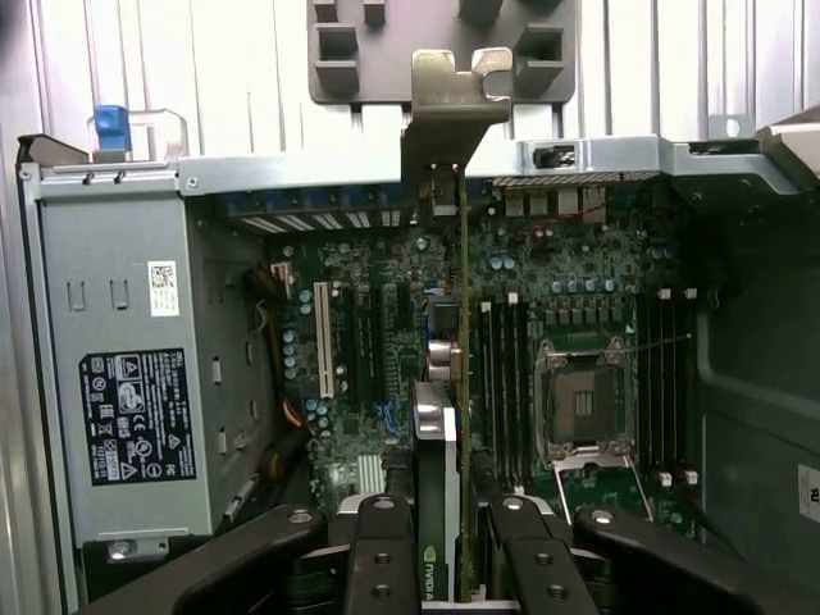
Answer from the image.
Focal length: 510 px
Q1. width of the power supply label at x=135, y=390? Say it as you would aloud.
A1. five centimetres

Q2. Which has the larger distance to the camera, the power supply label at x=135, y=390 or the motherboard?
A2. the motherboard

